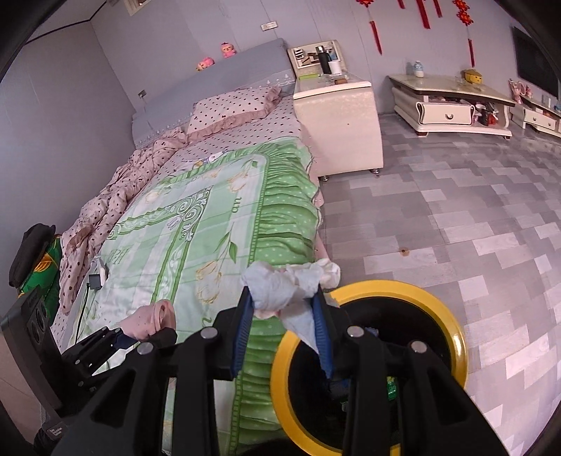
<question>closest to cam between pixel (342, 340) and pixel (366, 235)?</question>
<answer>pixel (342, 340)</answer>
<question>closest to cam between pixel (236, 111) and pixel (448, 338)?</question>
<answer>pixel (448, 338)</answer>
<question>closest to cam between pixel (420, 222) and pixel (136, 134)?</question>
<answer>pixel (420, 222)</answer>
<question>Can you tell if pixel (252, 91) is more than 280 centimetres away from the camera?</question>
<answer>No.</answer>
